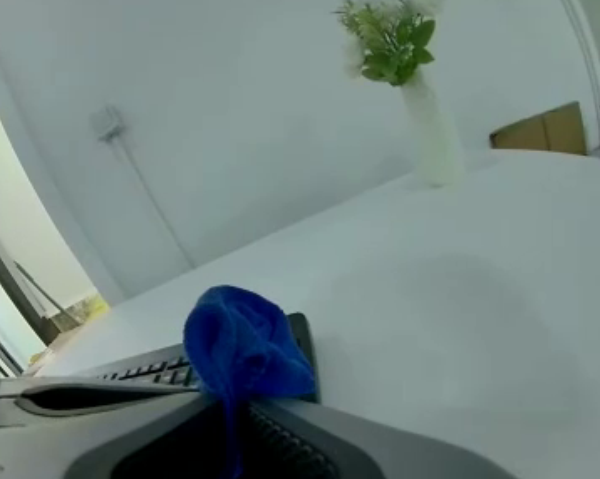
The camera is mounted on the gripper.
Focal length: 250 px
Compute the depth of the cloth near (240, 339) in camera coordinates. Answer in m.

0.098 meters, roughly.

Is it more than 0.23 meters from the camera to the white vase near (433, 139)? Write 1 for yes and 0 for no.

1

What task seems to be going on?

The gripper seems to be using a blue cloth to wipe a keyboard.

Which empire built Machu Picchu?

Machu Picchu was built by the Inca Empire.

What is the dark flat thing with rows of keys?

A keyboard

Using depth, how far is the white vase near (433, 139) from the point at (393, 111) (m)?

It's about 0.361 meters.

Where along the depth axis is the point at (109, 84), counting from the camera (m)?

Roughly 0.547 meters.

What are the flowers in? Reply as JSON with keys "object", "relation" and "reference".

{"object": "flowers", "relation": "in", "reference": "white vase"}

